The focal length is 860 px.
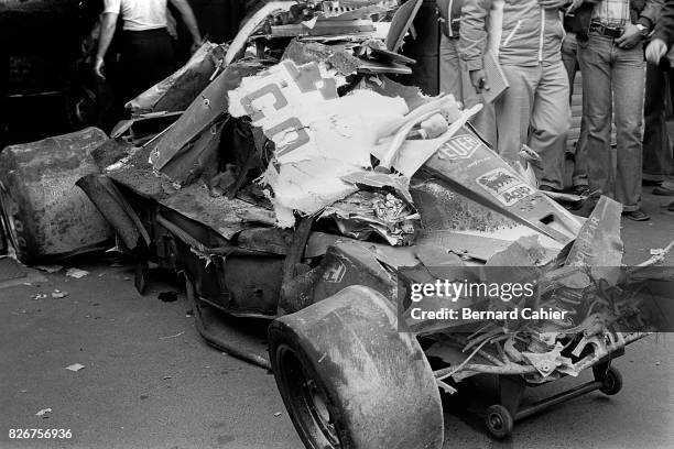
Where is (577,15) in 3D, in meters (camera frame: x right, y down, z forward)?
(1.90, -1.65, 6.80)

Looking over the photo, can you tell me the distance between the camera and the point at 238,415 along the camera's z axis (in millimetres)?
4055

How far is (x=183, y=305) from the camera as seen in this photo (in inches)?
219

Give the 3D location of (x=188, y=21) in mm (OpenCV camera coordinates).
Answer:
(-1431, -1963, 8336)

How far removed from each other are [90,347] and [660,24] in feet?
16.2

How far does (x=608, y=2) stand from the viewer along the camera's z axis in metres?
6.71

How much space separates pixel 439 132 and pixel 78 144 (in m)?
3.13

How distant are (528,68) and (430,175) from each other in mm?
2671

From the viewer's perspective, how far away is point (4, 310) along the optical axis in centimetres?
560

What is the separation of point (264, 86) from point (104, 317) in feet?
6.25

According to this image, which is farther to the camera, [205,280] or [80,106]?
[80,106]

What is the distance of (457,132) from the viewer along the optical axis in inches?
173

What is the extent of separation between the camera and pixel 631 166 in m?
6.96

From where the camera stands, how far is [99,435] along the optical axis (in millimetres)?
3928

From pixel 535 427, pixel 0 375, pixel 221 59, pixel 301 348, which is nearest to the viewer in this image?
pixel 301 348

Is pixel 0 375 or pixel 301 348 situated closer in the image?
pixel 301 348

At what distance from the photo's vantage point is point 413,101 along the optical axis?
15.3 feet

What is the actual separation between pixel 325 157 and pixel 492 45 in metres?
2.74

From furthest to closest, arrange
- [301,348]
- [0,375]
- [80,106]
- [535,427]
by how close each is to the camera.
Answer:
[80,106] > [0,375] > [535,427] > [301,348]

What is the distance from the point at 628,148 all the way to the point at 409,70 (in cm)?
285

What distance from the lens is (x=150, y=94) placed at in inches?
233

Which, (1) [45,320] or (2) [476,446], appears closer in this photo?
(2) [476,446]

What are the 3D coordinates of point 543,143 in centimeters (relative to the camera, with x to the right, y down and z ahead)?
(160, -63, 668)
